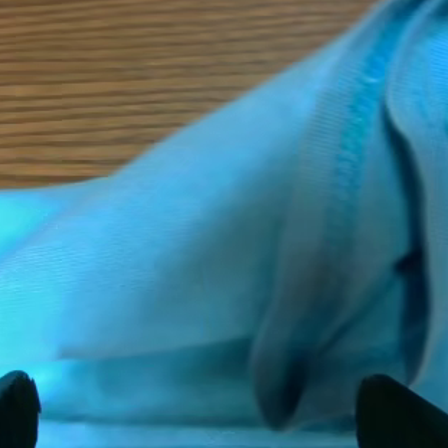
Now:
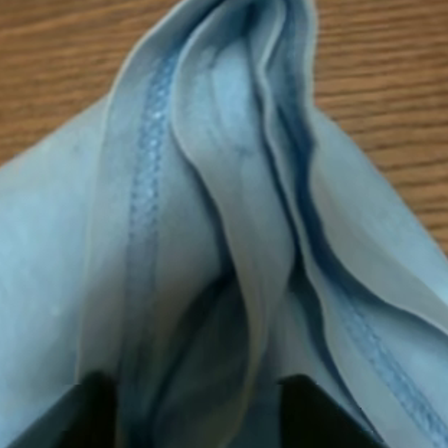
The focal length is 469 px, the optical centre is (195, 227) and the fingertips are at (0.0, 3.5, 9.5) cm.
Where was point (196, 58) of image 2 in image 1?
[424, 26]
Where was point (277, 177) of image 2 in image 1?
out of view
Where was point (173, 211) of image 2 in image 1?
[372, 179]
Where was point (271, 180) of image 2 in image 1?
out of view
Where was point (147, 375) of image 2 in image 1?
[328, 323]
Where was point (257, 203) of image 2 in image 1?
out of view
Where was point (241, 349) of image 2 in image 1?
[419, 323]
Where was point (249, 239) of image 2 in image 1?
[446, 217]
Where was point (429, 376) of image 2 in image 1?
out of view
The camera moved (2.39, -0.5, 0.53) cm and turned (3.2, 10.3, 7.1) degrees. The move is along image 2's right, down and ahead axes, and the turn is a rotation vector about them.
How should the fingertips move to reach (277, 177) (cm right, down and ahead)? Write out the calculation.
Same point in image 1: out of view, so can't triangulate
Depth ~ 11.6 cm
Right of the camera = (x - centre x) * depth / focal length = (277 - 195) * 11.6 / 469 = 2.0 cm
Down from the camera = (y - centre y) * depth / focal length = (177 - 227) * 11.6 / 469 = -1.2 cm
Offset = (right, down, depth) - fingertips = (2.0, -1.2, 11.6) - (0.0, 3.5, 9.5) = (2.0, -4.7, 2.1) cm
Between the fingers? no
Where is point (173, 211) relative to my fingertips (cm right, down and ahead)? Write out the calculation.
Same point in image 1: (372, 179)
Lens distortion: small
Without the rotation = (372, 179) rotated by (-3.2, -10.3, -7.1) degrees = (275, 192)
Shift in x = 275 - 173 = 102 px
Pixels from centre = 275 - 195 = 80 px
Depth = (focal length * move right - pixels from centre * move ahead) / shift = (469 * 2.39 - 80 * 0.53) / 102 = (1120.91 - 42.4) / 102 = 1078.51 / 102 = 10.6 cm
Right of the camera = (x - centre x) * depth / focal length = (173 - 195) * 10.6 / 469 = -0.5 cm
Down from the camera = (y - centre y) * depth / focal length = (211 - 227) * 10.6 / 469 = -0.4 cm
Offset = (right, down, depth) - fingertips = (-0.5, -0.4, 10.6) - (0.0, 3.5, 9.5) = (-0.5, -3.9, 1.1) cm
Between the fingers? no
